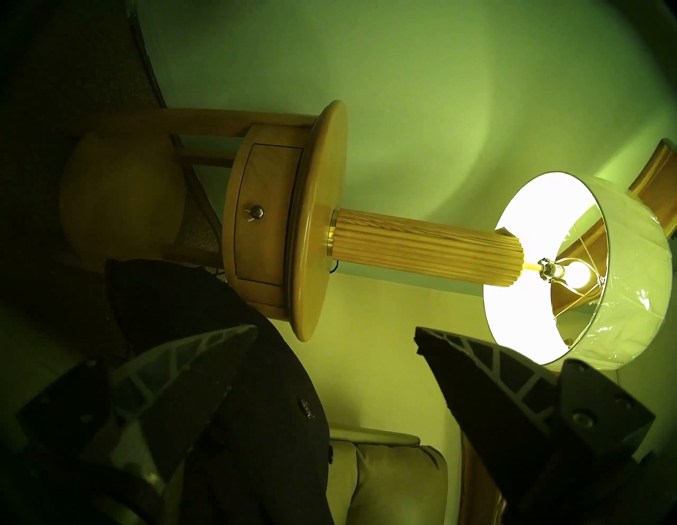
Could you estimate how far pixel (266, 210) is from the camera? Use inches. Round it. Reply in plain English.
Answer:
The depth of pixel (266, 210) is 14 inches.
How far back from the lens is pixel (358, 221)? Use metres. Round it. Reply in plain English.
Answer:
Looking through the camera, pixel (358, 221) is about 0.55 metres away.
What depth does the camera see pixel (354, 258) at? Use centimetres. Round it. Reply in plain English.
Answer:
The z-distance from the camera to pixel (354, 258) is 57 centimetres.
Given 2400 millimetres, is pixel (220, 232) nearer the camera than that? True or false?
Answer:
true
